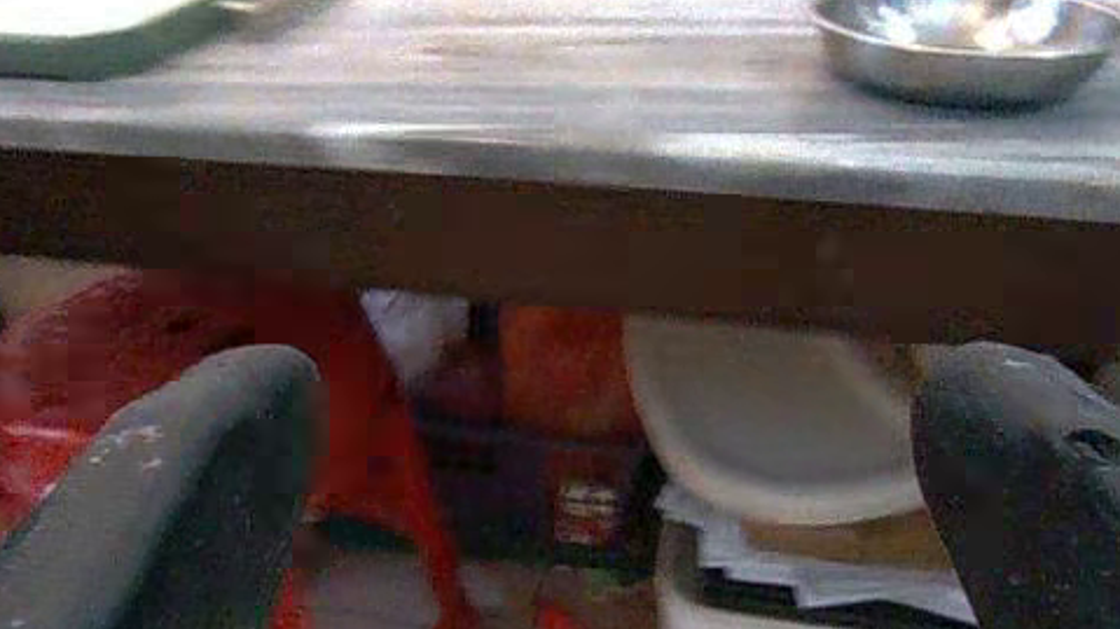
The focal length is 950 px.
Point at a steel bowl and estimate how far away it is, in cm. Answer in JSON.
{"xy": [978, 26], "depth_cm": 44.8}
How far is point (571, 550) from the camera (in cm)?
112.7
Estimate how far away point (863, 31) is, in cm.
44.5
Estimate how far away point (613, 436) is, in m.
1.04
